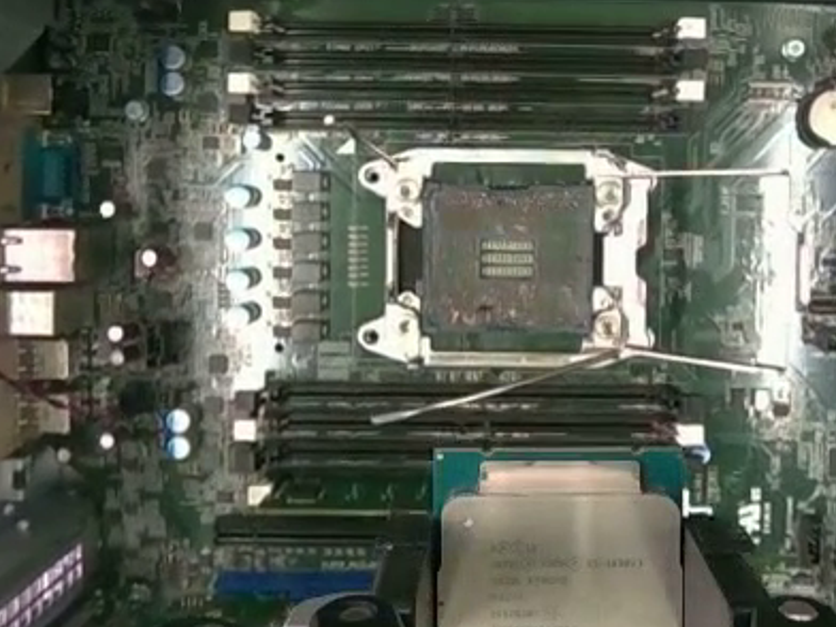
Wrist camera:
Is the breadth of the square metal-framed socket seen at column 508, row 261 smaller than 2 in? nope
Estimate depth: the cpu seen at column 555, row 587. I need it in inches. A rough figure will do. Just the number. 6
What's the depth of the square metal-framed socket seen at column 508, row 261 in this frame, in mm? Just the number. 294
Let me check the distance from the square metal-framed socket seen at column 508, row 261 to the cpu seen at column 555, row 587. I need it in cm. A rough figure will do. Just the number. 15
